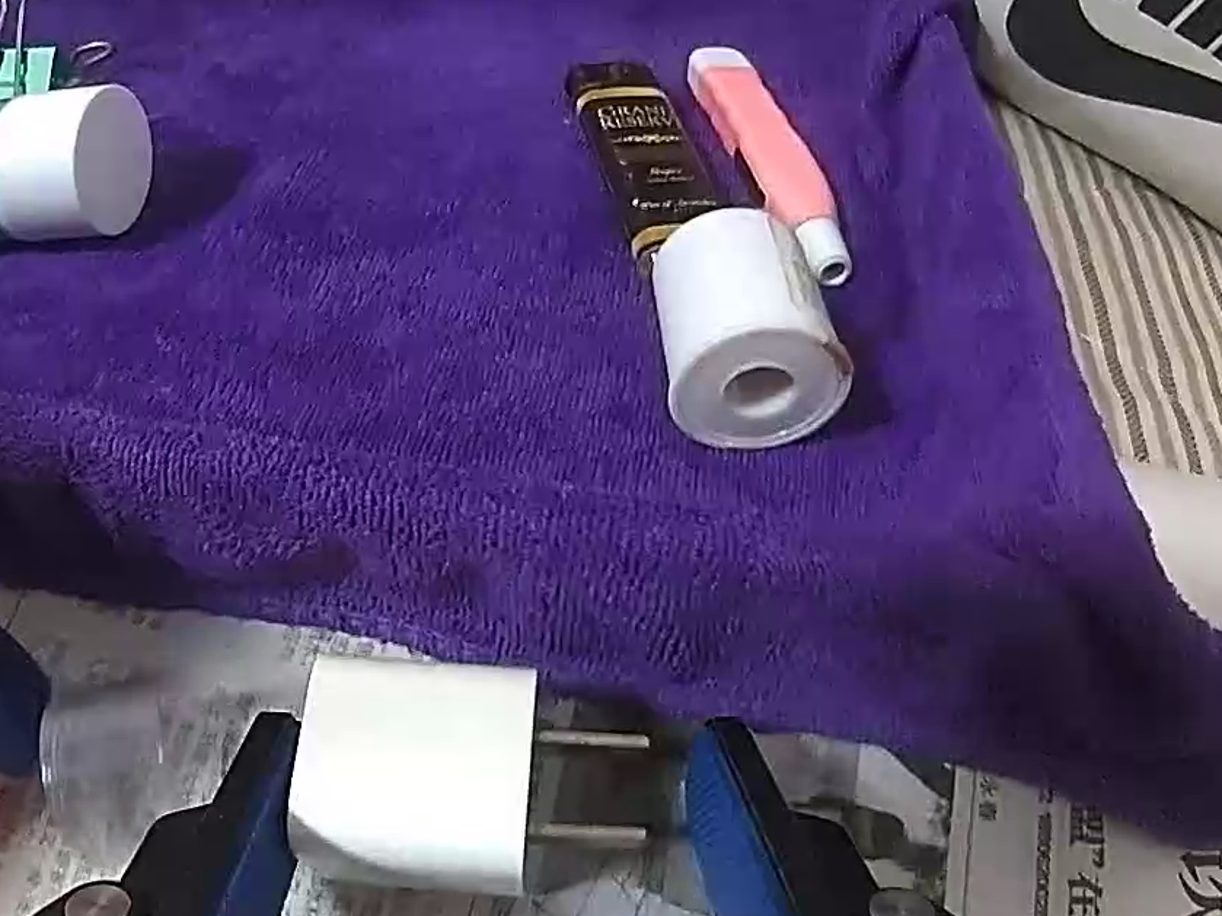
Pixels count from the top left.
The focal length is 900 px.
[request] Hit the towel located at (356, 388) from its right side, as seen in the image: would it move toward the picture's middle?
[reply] no
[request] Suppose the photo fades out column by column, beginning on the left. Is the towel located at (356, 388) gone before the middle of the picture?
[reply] yes
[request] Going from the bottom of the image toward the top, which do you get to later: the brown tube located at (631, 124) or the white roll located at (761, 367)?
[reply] the brown tube
